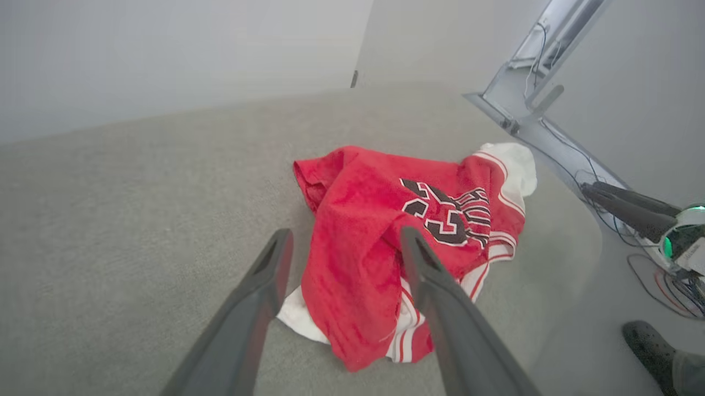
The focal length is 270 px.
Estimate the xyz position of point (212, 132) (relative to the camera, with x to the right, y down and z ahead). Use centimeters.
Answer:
(-17.4, -7.2, 33.6)

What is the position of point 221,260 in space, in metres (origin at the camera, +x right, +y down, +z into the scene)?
(-0.116, 0.064, 0.238)

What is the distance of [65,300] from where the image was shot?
19.3cm

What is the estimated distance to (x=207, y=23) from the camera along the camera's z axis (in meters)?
0.436

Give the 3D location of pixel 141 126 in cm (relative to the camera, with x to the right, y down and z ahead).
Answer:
(-25.9, -7.8, 32.2)

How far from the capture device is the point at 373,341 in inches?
8.08

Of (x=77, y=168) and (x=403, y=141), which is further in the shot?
(x=403, y=141)

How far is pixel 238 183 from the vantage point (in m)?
0.291

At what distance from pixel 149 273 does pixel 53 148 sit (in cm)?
20.9

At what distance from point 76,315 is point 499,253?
412 mm

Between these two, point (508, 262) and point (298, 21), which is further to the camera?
point (298, 21)

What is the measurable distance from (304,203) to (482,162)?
25.6 centimetres

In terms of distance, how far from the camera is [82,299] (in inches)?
7.71

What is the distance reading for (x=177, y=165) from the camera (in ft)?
0.958

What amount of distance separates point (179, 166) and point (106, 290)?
137mm

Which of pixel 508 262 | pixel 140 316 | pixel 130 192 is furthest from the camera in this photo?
pixel 508 262

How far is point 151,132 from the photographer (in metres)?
0.318

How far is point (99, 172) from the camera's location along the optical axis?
0.879 feet

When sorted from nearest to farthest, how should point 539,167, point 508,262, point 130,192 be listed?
point 130,192 → point 508,262 → point 539,167

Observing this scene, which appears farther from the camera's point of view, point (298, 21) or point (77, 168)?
point (298, 21)

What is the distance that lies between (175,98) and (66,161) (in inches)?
10.05

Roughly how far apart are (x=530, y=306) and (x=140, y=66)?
650mm

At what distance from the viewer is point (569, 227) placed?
40.6 centimetres
